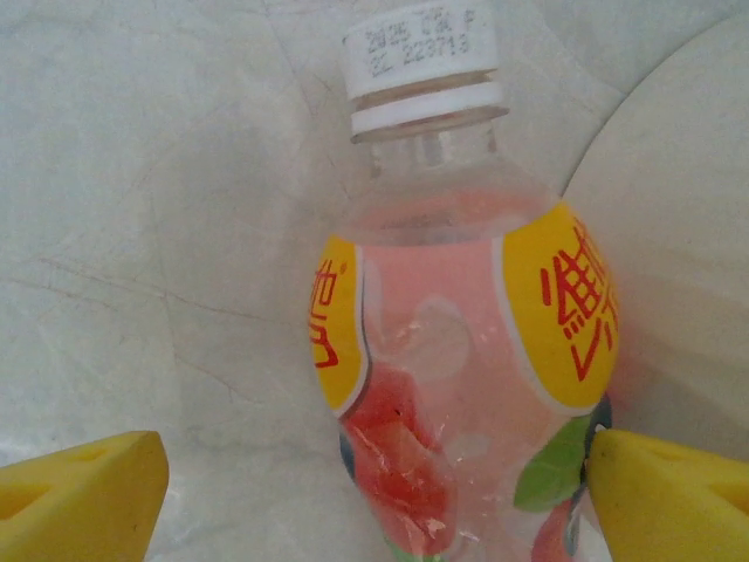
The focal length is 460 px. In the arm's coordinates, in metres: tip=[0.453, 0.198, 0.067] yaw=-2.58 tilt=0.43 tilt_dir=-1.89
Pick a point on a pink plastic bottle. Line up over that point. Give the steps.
Pink plastic bottle: at (468, 386)
Spot straight below the gripper: (376, 456)
Error right in the picture ~ 0.012 m
Error up in the picture ~ 0.019 m
Picture right, in the arm's axes = (cos(yaw), sin(yaw)) = (cos(-2.58), sin(-2.58)) = (-0.846, -0.533)
Picture up, in the arm's axes = (-sin(yaw), cos(yaw)) = (0.533, -0.846)
Move = error right * picture right + error up * picture up = 0.012 * (-0.846, -0.533) + 0.019 * (0.533, -0.846) = (0.000, -0.022) m
Goal = tip + move = (0.453, 0.198) + (0.000, -0.022) = (0.453, 0.176) m
Length of the move = sqrt(0.000**2 + (-0.022)**2) = 0.022 m
Lined up to begin with (within 0.02 m)? 0.022 >= 0.02, so no
